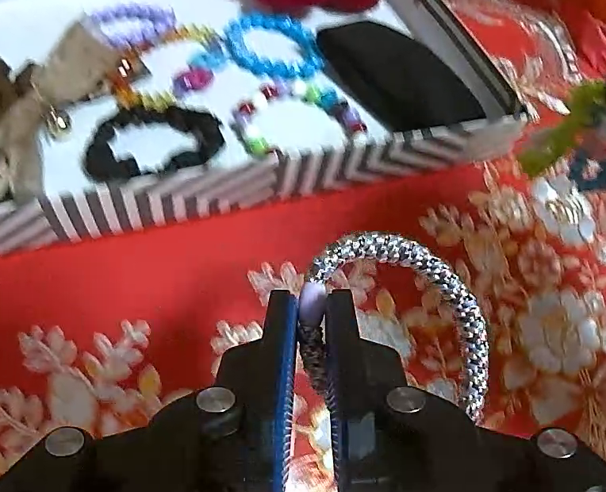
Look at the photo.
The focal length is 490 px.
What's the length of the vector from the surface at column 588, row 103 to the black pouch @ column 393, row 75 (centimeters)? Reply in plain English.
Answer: The segment joining the surface at column 588, row 103 and the black pouch @ column 393, row 75 has a length of 12.6 centimeters.
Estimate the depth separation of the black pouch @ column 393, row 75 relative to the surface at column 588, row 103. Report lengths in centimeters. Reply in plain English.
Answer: From the viewpoint, the black pouch @ column 393, row 75 is farther than the surface at column 588, row 103 by approximately 10.6 centimeters.
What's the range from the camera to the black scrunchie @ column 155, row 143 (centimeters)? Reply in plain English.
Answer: Looking through the camera, the black scrunchie @ column 155, row 143 is about 24.1 centimeters away.
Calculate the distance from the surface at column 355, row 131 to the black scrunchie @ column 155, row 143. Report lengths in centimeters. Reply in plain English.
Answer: Between the surface at column 355, row 131 and the black scrunchie @ column 155, row 143, the distance is 10.7 centimeters.
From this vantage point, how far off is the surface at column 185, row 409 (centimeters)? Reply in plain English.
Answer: From the lens, the surface at column 185, row 409 is about 8.2 centimeters away.
